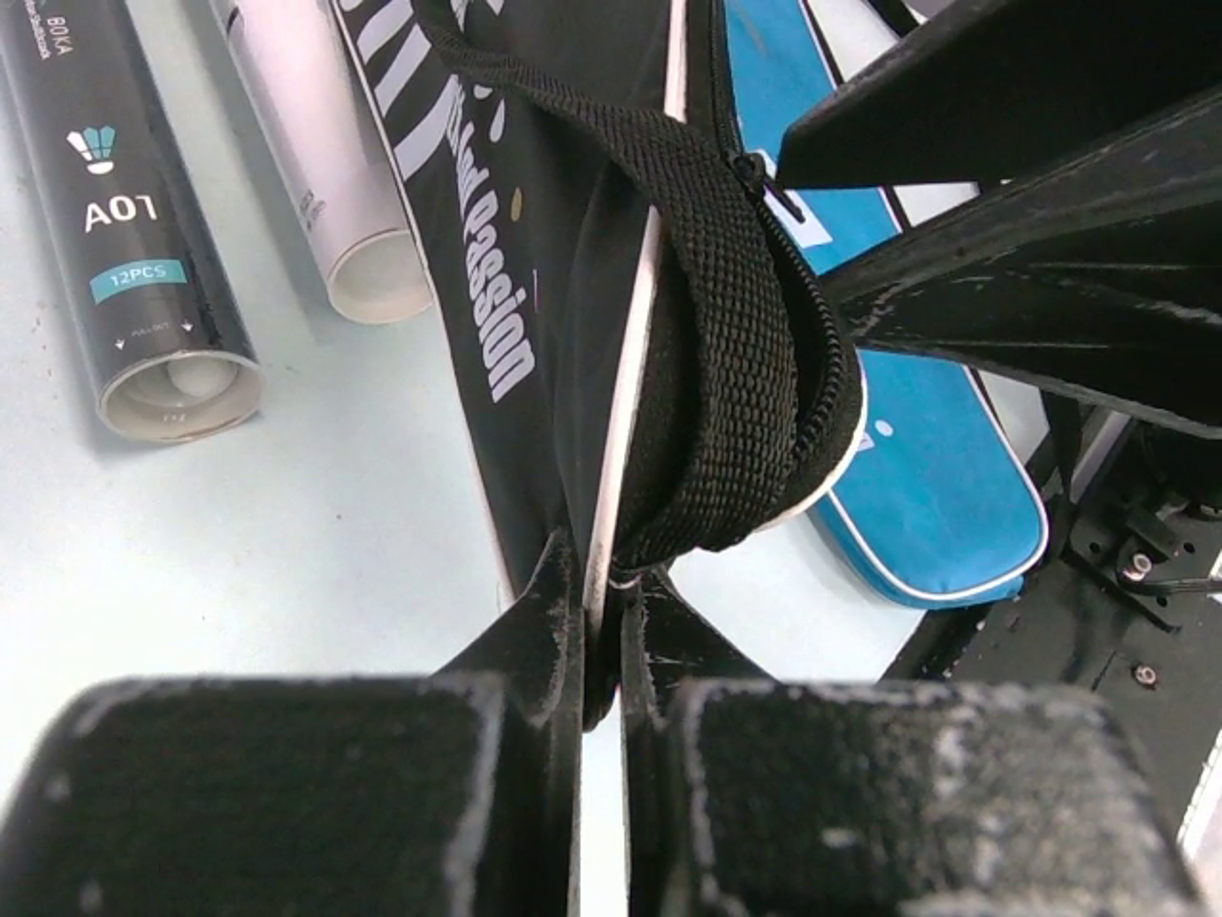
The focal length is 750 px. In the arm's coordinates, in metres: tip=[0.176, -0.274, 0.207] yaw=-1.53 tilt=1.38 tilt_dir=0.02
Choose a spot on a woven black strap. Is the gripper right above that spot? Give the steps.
Woven black strap: at (745, 449)
Where the gripper would land: (608, 552)
Offset right in the image ≈ 0.014 m
Offset up in the image ≈ -0.002 m
Image right, in the arm's axes = (cos(yaw), sin(yaw)) = (cos(-1.53), sin(-1.53)) = (0.041, -0.999)
Image up, in the arm's axes = (-sin(yaw), cos(yaw)) = (0.999, 0.041)
Move = offset right × image right + offset up × image up = 0.014 × (0.041, -0.999) + (-0.002) × (0.999, 0.041) = (-0.001, -0.014) m
Goal = tip + move = (0.176, -0.274) + (-0.001, -0.014) = (0.175, -0.288) m
Length of the move = √((-0.001)² + (-0.014)²) = 0.014 m
Lined up (within 0.02 m)? 0.014 < 0.02, so yes
